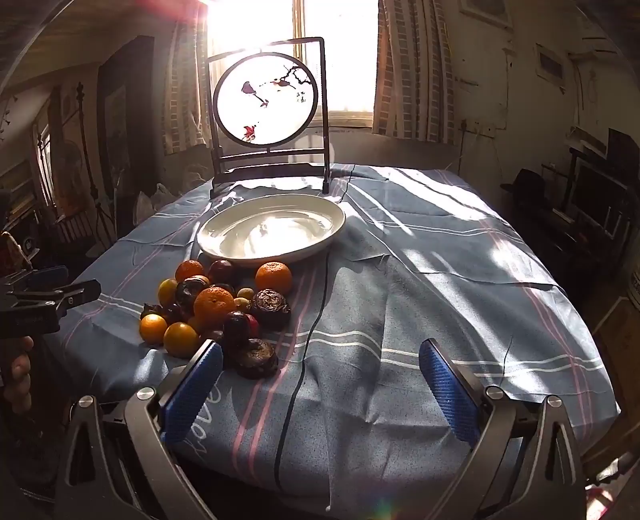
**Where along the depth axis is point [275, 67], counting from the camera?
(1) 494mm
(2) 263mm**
(1) 494mm

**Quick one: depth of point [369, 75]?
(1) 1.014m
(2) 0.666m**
(1) 1.014m

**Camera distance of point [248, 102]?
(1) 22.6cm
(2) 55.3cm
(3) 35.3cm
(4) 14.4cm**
(2) 55.3cm

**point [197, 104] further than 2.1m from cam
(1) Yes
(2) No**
(2) No

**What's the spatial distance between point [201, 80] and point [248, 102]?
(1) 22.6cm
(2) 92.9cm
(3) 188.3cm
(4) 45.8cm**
(2) 92.9cm

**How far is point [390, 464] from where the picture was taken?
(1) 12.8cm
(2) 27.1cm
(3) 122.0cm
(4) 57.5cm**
(1) 12.8cm

